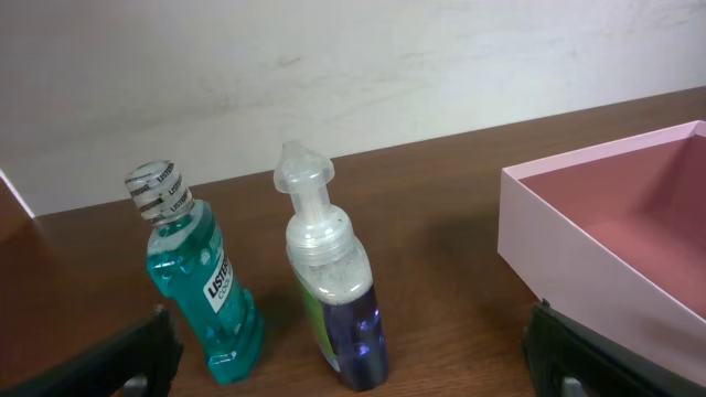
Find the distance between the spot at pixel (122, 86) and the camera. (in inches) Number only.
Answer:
21.6
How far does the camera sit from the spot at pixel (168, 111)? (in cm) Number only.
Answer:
57.3
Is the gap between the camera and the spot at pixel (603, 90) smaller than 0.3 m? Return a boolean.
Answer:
false
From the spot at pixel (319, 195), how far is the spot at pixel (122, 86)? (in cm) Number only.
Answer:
51.2
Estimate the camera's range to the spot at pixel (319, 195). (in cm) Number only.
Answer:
20.5
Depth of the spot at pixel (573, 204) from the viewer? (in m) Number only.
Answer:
0.340
